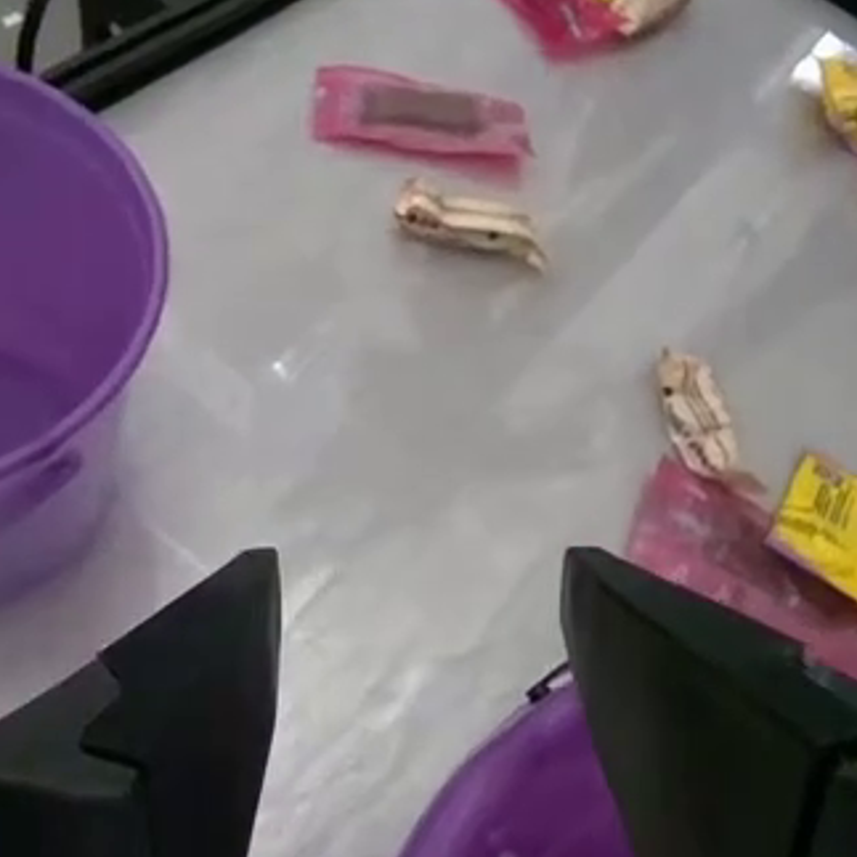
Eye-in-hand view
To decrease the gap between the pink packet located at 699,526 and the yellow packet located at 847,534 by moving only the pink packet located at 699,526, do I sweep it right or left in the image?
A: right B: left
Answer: A
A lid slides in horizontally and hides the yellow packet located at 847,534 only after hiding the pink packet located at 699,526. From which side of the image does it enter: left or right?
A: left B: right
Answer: A
